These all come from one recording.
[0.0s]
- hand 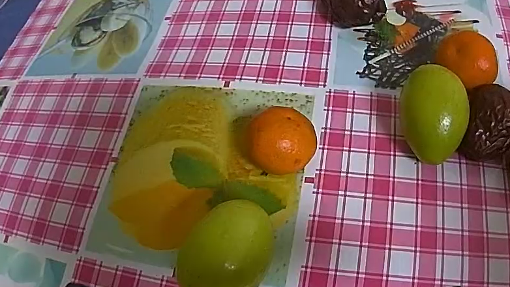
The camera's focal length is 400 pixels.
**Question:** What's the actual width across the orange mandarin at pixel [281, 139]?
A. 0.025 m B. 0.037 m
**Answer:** B.

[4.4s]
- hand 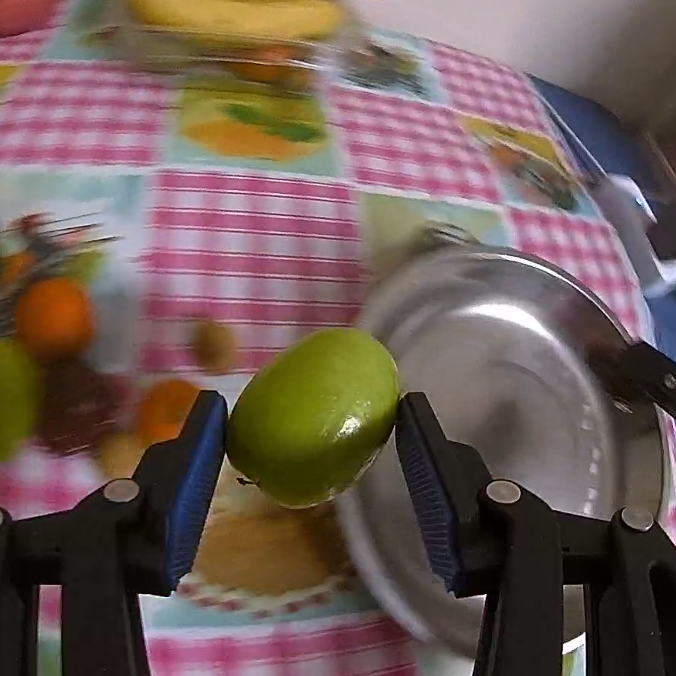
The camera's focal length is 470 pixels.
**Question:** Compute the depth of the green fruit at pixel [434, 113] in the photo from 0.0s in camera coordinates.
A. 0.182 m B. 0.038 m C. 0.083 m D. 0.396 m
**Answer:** A.

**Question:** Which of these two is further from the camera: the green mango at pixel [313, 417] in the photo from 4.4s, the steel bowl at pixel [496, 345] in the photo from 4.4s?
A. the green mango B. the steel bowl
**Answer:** B.

